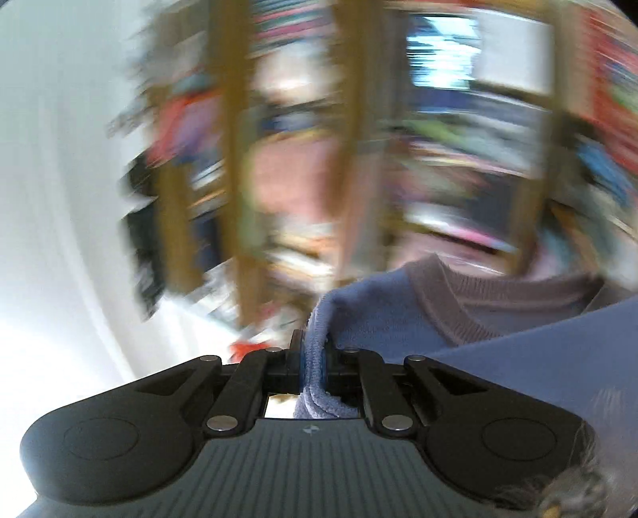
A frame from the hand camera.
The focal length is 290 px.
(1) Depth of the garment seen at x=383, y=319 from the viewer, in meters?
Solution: 0.149
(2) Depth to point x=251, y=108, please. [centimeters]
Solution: 52.0
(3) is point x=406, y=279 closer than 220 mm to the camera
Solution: yes
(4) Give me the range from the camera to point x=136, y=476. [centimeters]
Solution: 3.6
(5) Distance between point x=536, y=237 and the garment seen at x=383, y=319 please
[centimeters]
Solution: 32.2
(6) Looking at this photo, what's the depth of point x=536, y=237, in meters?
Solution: 0.313
